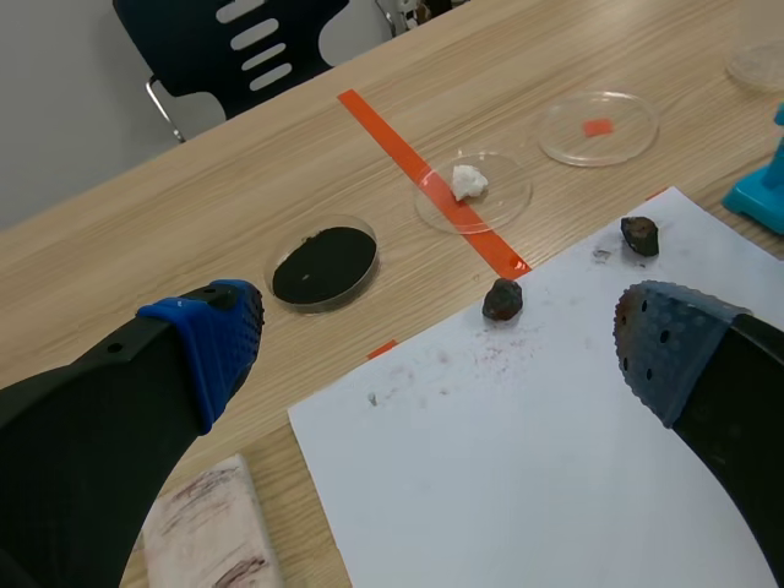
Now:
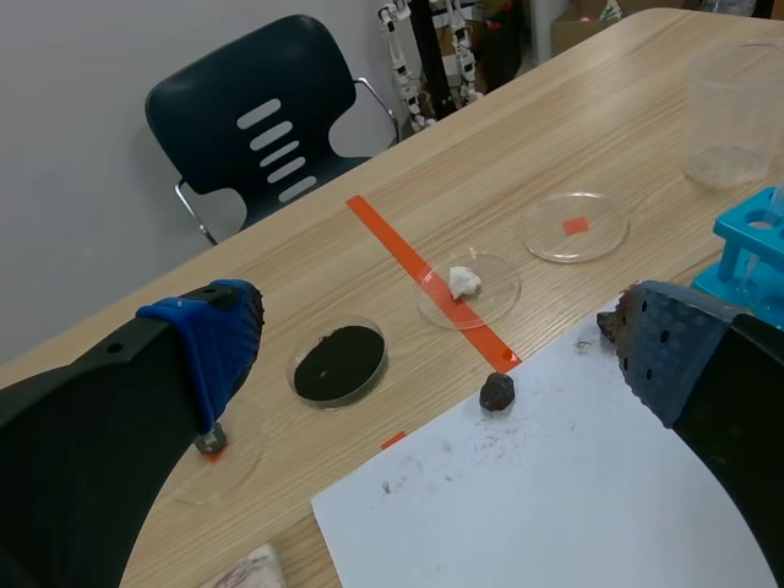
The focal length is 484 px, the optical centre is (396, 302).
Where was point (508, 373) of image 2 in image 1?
[517, 280]
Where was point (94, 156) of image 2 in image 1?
[51, 41]
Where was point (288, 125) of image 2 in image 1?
[274, 23]
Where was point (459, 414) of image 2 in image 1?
[459, 323]
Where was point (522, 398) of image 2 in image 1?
[530, 308]
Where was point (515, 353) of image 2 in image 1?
[523, 260]
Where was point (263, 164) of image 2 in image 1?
[245, 68]
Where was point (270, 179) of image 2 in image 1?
[252, 86]
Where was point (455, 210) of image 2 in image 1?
[460, 107]
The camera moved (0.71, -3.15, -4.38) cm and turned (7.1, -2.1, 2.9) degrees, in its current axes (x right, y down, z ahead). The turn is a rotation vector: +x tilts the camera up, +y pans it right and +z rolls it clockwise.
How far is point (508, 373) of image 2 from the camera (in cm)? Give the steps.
Match in image 1: (517, 280)
Lens distortion: small
Corrected for the turn = (517, 280) rotated by (-7.1, 2.1, -2.9) degrees = (536, 334)
Parallax in y = 334 - 373 = -39 px
Pixels from centre = 334 - 302 = 32 px
Depth = (focal length × move down - pixels from centre × move ahead) / parallax = (484 × (-3.15) - 32 × (-4.38)) / (-39) = (-1524.6 - (-140.16)) / (-39) = -1384.44 / (-39) = 35.5 cm
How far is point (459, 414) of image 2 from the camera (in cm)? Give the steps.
Match in image 1: (459, 323)
Lens distortion: small
Corrected for the turn = (459, 323) rotated by (-7.1, 2.1, -2.9) degrees = (481, 380)
Parallax in y = 380 - 414 = -34 px
Pixels from centre = 380 - 302 = 78 px
Depth = (focal length × move down - pixels from centre × move ahead) / parallax = (484 × (-3.15) - 78 × (-4.38)) / (-34) = (-1524.6 - (-341.64)) / (-34) = -1182.96 / (-34) = 34.8 cm
